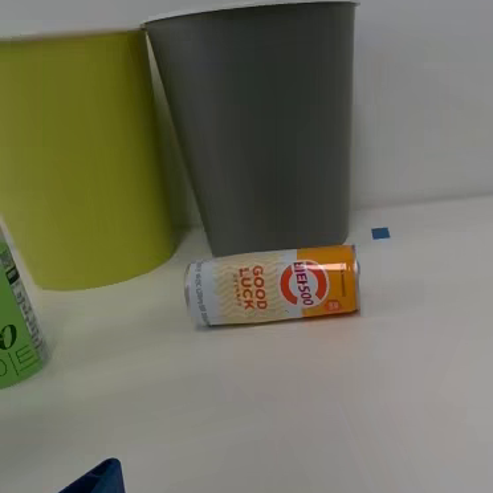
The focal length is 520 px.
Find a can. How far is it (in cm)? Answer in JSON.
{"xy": [271, 285], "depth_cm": 39.2}
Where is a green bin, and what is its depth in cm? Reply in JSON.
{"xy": [78, 158], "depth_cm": 47.0}
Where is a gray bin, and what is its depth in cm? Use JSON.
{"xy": [257, 117], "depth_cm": 45.7}
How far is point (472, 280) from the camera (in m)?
0.451
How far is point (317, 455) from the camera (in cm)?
27.6
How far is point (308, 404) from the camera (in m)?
0.317
